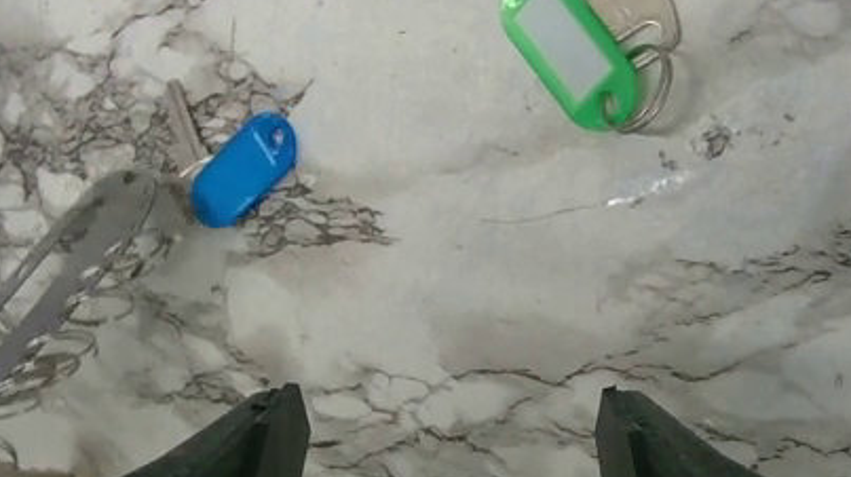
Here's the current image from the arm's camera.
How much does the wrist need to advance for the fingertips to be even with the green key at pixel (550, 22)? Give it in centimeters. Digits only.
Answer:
11.2
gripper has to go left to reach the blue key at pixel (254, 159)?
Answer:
Yes.
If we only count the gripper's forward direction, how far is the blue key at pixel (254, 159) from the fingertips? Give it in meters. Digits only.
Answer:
0.131
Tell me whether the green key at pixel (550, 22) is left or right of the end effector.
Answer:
right
